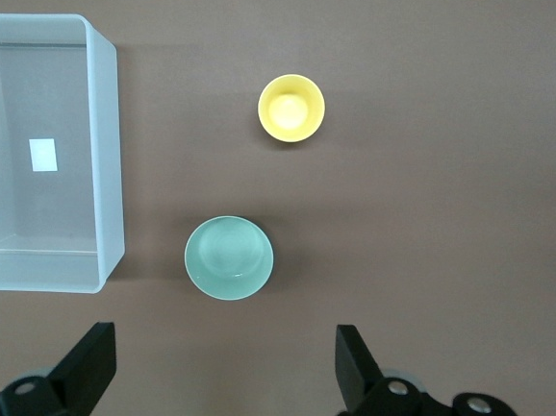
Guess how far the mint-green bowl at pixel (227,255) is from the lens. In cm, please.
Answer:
54.8
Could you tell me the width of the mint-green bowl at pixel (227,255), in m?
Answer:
0.122
